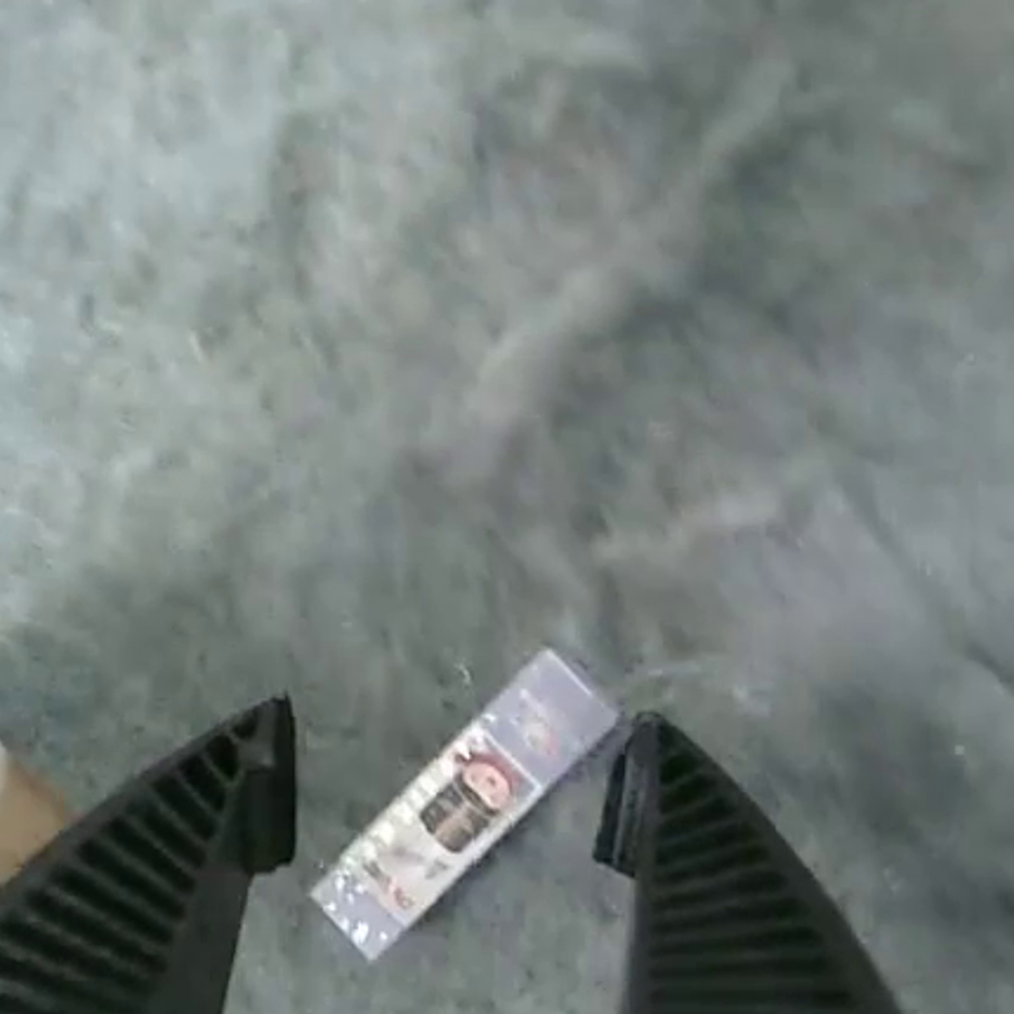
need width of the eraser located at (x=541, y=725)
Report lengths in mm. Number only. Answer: 17
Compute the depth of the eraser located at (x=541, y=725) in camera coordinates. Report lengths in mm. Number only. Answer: 185
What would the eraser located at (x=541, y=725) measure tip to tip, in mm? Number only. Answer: 63
